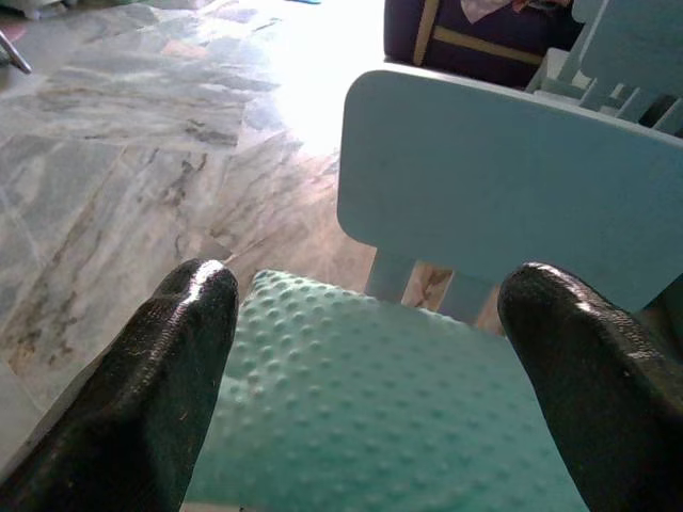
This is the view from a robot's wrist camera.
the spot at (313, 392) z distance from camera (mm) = 369
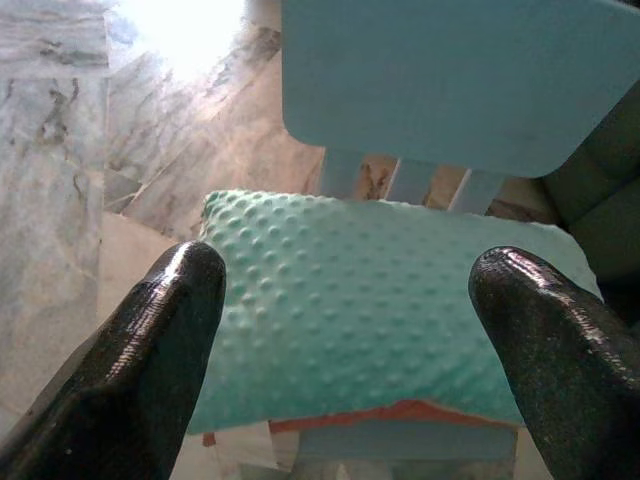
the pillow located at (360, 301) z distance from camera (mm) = 351
